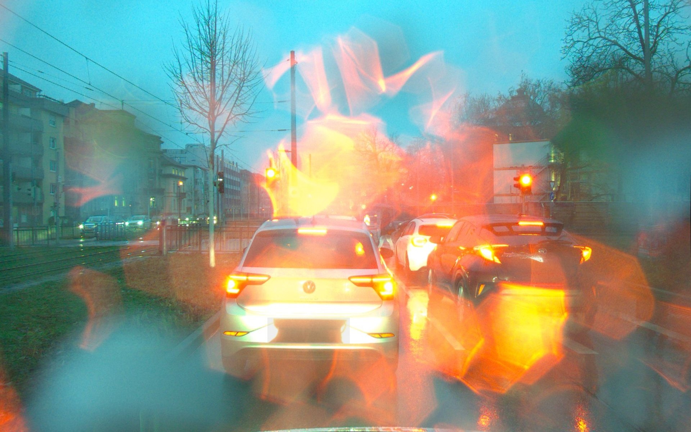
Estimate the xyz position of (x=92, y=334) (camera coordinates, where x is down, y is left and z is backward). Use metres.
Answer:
(1.35, 3.00, -6.73)

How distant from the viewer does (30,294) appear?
10.4 m

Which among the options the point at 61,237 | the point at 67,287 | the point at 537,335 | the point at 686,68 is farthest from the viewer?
the point at 61,237

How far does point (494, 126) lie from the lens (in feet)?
24.0

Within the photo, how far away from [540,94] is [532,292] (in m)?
2.35

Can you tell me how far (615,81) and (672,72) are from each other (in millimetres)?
1220

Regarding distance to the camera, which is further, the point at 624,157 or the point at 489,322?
the point at 624,157

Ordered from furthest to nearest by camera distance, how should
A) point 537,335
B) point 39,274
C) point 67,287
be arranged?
point 39,274 → point 67,287 → point 537,335

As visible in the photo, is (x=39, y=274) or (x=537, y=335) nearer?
(x=537, y=335)

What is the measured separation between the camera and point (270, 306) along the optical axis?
512 cm

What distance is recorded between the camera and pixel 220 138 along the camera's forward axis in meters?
14.4

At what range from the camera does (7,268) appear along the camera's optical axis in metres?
16.9

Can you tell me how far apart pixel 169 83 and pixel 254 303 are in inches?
402

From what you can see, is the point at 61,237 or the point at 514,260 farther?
the point at 61,237

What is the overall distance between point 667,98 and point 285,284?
12.5 metres

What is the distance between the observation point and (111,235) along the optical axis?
34.8 m

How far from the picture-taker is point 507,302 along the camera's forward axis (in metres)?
7.31

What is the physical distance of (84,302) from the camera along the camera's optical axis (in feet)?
30.9

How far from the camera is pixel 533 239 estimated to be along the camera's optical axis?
734 centimetres

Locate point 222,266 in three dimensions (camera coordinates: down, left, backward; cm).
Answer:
(132, 329, -1489)

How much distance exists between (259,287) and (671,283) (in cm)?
1080

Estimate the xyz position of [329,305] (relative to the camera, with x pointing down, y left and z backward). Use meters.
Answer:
(0.78, 0.19, -5.11)

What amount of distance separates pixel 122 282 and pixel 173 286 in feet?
4.80
